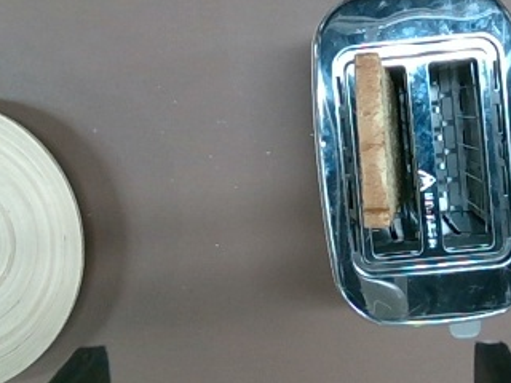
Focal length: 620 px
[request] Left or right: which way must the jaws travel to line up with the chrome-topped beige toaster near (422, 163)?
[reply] right
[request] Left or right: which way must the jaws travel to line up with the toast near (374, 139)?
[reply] right
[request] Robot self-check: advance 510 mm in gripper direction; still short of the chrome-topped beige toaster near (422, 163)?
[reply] no
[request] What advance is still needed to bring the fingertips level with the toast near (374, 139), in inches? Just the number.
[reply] 9.6
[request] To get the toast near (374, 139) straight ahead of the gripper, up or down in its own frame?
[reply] up
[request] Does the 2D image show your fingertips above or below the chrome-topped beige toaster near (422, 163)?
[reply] below
